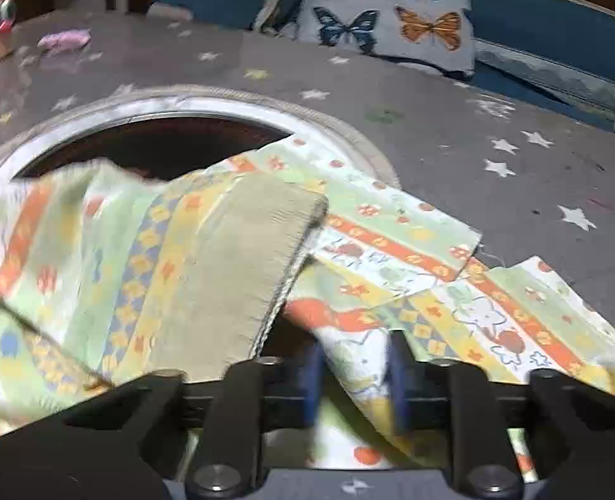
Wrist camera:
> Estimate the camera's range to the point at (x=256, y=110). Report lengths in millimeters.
379 millimeters
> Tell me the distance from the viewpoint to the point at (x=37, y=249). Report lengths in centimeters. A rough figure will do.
18 centimeters
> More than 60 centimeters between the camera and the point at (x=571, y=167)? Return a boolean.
false
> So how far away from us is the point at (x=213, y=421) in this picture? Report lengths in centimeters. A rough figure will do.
7 centimeters
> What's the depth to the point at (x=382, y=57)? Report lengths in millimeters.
1391 millimeters
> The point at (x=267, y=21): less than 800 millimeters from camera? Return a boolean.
false
